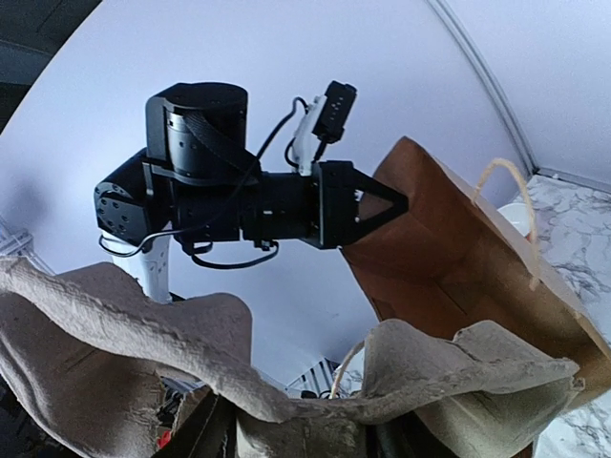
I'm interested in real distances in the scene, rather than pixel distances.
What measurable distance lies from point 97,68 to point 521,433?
72.8cm

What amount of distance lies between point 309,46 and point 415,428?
634 mm

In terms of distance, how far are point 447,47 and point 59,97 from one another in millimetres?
822

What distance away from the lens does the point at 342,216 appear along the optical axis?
9.97 inches

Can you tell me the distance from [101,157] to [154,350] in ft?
2.046

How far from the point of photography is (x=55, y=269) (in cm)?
60.1

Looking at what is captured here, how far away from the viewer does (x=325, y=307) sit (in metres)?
0.731

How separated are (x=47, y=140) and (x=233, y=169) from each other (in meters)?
0.572

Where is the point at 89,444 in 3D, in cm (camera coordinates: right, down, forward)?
(-7.2, 7.5, 8.0)

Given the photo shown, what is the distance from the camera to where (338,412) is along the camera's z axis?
0.227ft

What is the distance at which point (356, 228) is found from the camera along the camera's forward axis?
0.273m

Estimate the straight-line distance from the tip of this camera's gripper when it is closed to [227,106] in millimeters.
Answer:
168

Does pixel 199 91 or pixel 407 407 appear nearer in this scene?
pixel 407 407

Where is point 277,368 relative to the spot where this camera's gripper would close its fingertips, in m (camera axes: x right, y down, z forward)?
(-0.052, 0.304, 0.680)

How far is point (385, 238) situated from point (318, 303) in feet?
1.504

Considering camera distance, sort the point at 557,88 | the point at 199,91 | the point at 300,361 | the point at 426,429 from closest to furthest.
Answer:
the point at 426,429
the point at 199,91
the point at 557,88
the point at 300,361

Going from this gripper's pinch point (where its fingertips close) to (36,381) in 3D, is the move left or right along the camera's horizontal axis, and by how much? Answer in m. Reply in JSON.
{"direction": "left", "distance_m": 0.082}

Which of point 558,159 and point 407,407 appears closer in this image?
point 407,407

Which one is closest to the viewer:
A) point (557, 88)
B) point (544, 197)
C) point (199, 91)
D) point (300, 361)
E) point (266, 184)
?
point (199, 91)

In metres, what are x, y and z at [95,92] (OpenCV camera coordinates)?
(-0.388, -0.259, 0.517)

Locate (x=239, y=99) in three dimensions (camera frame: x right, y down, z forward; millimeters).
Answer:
(-38, -82, 201)

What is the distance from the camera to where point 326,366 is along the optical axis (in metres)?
0.757

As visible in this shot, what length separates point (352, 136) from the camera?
628 millimetres

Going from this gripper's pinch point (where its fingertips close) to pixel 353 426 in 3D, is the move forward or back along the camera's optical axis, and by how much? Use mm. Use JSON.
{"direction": "back", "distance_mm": 25}

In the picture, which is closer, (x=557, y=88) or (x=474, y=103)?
(x=557, y=88)

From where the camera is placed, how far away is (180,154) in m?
0.208

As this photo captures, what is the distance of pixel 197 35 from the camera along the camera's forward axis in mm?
521
